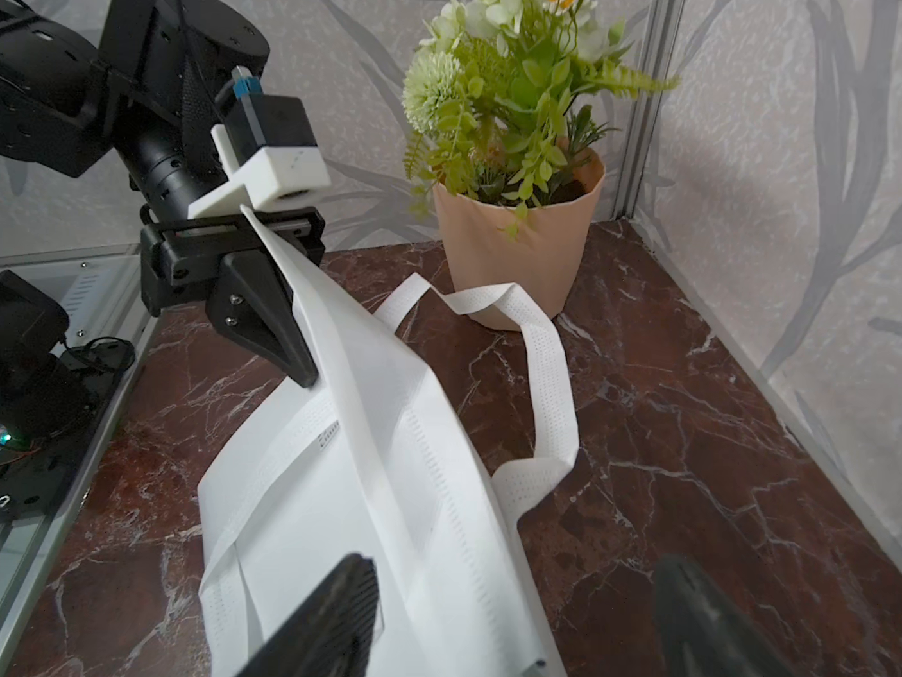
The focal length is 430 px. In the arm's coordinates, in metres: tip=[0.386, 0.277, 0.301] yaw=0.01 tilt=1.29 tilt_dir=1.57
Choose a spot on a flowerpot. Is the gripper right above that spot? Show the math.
Flowerpot: pixel (534, 258)
Going straight down, the gripper lands at: (507, 655)
Offset right in the picture ≈ 0.024 m
Offset up in the picture ≈ 0.354 m
Picture right, in the arm's axes = (cos(yaw), sin(yaw)) = (cos(0.01), sin(0.01)) = (1.000, 0.010)
Picture up, in the arm's axes = (-sin(yaw), cos(yaw)) = (-0.010, 1.000)
Move = offset right · picture right + offset up · picture up = 0.024 · (1.000, 0.010) + 0.354 · (-0.010, 1.000) = (0.020, 0.354) m
New position = tip + move = (0.386, 0.277) + (0.020, 0.354) = (0.406, 0.631) m
Length of the move = √(0.020² + 0.354²) = 0.355 m
Lined up (within 0.02 m)? 0.355 ≥ 0.02, so no
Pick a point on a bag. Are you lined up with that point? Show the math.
Bag: pixel (303, 496)
Going straight down, the gripper lands at: (507, 655)
Offset right in the picture ≈ -0.119 m
Offset up in the picture ≈ 0.086 m
Picture right, in the arm's axes = (cos(yaw), sin(yaw)) = (cos(0.01), sin(0.01)) = (1.000, 0.010)
Picture up, in the arm's axes = (-sin(yaw), cos(yaw)) = (-0.010, 1.000)
Move = offset right · picture right + offset up · picture up = -0.119 · (1.000, 0.010) + 0.086 · (-0.010, 1.000) = (-0.120, 0.085) m
New position = tip + move = (0.386, 0.277) + (-0.120, 0.085) = (0.266, 0.362) m
Length of the move = √((-0.120)² + 0.085²) = 0.147 m
Lined up (within 0.02 m)? 0.147 ≥ 0.02, so no
